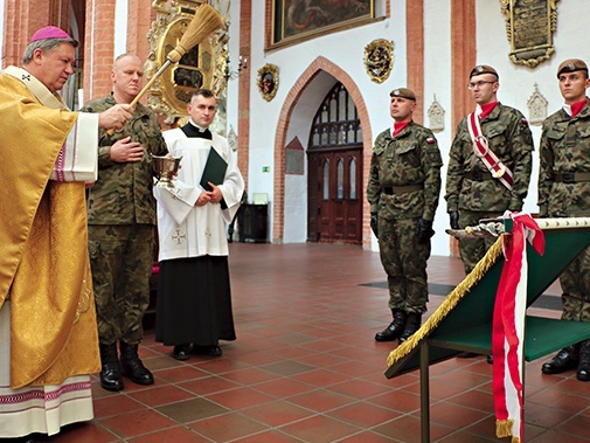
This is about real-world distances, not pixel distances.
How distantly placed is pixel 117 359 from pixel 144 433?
2.67 feet

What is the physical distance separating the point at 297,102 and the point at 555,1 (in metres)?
6.76

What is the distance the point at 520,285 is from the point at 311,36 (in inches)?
552

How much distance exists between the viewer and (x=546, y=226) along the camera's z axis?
2.16 meters

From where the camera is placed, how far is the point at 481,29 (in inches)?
469

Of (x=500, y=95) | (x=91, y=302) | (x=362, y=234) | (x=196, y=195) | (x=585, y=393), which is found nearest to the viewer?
(x=91, y=302)

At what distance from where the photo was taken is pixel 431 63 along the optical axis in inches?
493

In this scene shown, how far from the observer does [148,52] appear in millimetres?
6233

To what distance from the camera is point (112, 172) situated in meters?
3.14

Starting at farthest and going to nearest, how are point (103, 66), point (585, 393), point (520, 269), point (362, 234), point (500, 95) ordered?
1. point (362, 234)
2. point (500, 95)
3. point (103, 66)
4. point (585, 393)
5. point (520, 269)

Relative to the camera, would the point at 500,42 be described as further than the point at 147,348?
Yes

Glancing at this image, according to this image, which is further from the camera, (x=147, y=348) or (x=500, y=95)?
(x=500, y=95)

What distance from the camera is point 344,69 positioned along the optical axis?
47.3 ft

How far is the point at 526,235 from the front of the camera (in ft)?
6.74

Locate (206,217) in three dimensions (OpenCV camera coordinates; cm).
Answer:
(-57, -2, 380)

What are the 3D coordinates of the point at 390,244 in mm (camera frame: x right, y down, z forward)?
(691, 169, 4319)

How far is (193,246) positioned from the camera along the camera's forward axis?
12.3ft

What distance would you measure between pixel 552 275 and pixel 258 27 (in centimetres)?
1504

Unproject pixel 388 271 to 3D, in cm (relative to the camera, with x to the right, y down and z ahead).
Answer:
(68, 37, 435)

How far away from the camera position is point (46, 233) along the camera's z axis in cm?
239

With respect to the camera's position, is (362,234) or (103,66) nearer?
(103,66)

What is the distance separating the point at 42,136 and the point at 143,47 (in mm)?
4264

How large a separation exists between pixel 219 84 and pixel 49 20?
5401 mm
